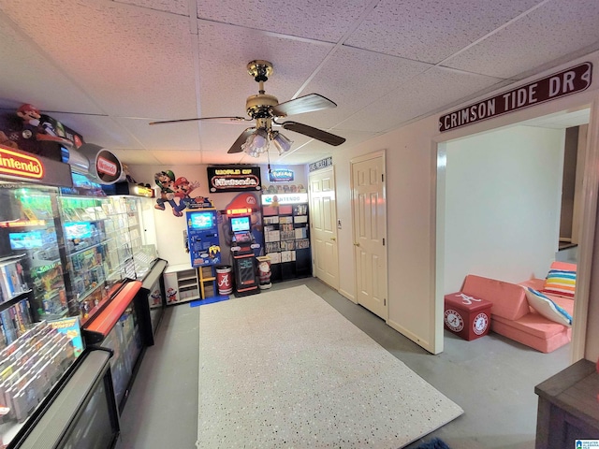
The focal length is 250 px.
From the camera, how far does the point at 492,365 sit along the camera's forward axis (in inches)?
94.1

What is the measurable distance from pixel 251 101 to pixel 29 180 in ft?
3.99

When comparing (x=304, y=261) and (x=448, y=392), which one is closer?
(x=448, y=392)

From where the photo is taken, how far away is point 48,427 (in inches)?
45.6

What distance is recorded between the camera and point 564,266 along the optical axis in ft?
11.3

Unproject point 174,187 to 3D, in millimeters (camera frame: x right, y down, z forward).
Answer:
(-2174, -643, 4324)

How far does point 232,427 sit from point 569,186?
6.58 m

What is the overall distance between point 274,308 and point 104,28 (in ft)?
11.5

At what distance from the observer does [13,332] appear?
4.46 ft

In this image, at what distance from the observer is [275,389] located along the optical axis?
220 cm

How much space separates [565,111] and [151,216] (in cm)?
509

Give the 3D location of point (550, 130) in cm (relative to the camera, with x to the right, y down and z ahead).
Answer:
(362, -135, 358)

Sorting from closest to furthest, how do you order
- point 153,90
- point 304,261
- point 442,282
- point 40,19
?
point 40,19 < point 153,90 < point 442,282 < point 304,261

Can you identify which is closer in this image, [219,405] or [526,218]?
[219,405]

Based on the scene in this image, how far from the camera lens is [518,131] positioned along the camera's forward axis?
10.9 feet

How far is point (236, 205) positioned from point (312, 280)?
2.13m

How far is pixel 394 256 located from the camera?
303cm

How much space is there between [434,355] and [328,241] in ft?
8.08

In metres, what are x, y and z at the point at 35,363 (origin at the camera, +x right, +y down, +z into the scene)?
(-1.40, 0.74, 1.32)

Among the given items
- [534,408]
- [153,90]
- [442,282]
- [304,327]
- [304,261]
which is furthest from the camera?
[304,261]

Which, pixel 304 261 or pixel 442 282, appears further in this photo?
pixel 304 261

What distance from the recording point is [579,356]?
1559 millimetres

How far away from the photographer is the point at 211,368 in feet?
8.32
